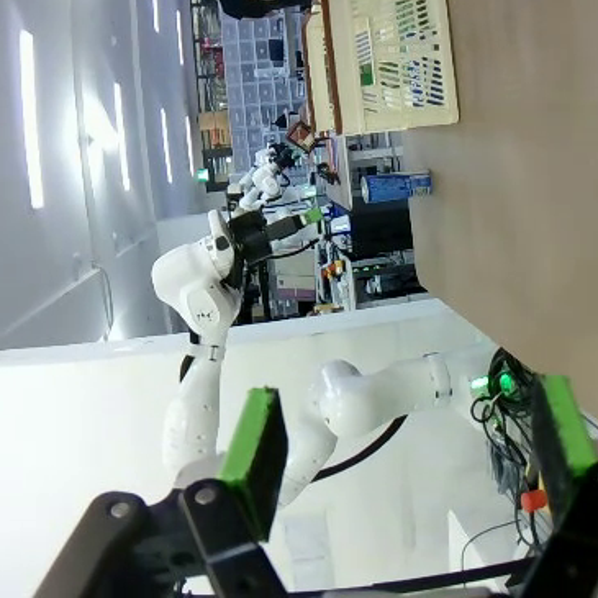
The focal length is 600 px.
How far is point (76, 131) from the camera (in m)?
3.43
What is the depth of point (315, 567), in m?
2.02
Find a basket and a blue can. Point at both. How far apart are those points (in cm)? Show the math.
Basket: pixel (387, 28), depth ≈ 85.0 cm
Blue can: pixel (408, 184), depth ≈ 105.9 cm
Offset across the image ≈ 22.3 cm
Depth offset = 105.9 - 85.0 = 20.9 cm
Distance = sqrt(offset across the image^2 + depth offset^2) = sqrt(22.3^2 + 20.9^2) = 30.6 cm
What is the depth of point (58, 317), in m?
2.87
